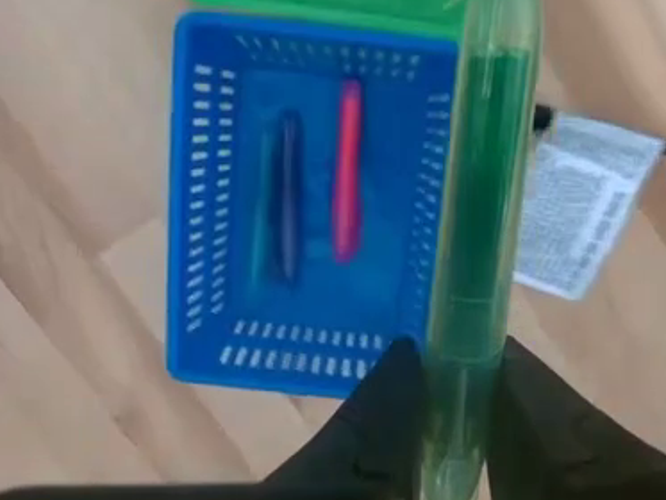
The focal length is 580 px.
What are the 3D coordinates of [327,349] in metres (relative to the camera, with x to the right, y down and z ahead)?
(-0.002, 0.049, 0.286)

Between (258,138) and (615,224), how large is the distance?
0.183m

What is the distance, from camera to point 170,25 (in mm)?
285

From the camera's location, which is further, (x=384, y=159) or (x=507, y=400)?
(x=384, y=159)

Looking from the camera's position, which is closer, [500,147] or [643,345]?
[500,147]

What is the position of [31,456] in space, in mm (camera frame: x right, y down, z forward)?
(-174, 120, 347)

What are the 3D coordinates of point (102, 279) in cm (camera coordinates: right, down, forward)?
(-12.1, 1.6, 31.8)

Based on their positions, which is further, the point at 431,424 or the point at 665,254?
the point at 665,254

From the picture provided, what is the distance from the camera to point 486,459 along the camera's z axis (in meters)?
0.083

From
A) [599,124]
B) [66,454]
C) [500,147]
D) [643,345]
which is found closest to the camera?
[500,147]

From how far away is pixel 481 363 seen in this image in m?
0.083

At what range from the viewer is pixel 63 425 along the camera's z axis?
0.341m

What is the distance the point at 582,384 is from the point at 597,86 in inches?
6.20

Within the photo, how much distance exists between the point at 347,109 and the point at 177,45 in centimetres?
8.2

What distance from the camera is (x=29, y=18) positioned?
291 mm

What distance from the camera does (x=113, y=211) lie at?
30.8 cm

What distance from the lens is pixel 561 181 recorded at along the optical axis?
27.7 cm

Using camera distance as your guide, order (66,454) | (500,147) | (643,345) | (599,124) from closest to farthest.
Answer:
(500,147) → (599,124) → (643,345) → (66,454)

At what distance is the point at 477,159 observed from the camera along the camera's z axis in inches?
2.90

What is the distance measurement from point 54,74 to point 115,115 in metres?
0.034

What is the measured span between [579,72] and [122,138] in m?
0.226

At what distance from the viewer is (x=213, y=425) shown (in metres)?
0.331

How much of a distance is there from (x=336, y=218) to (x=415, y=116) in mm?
63
